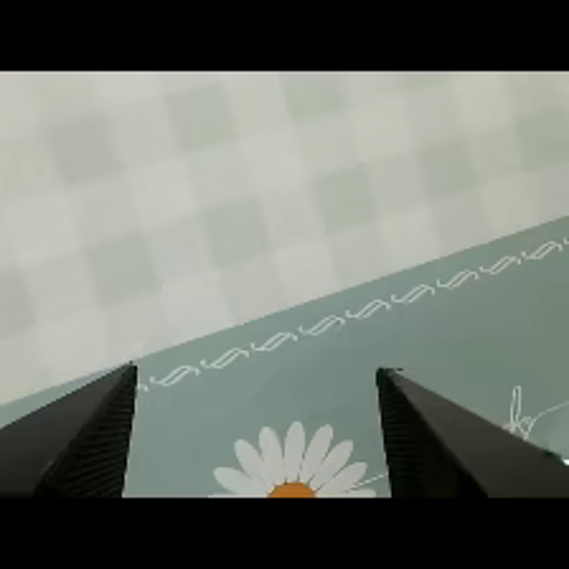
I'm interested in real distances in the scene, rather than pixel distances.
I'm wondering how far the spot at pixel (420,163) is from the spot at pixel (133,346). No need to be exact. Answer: 23 cm
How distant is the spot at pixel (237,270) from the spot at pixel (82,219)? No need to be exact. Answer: 10 cm
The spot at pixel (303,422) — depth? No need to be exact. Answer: 41 cm
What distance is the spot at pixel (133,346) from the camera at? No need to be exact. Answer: 39 cm
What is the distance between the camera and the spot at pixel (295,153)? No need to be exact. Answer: 41 cm
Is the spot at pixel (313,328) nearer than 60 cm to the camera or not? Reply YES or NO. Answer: YES
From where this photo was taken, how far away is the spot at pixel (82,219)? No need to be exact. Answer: 38 cm
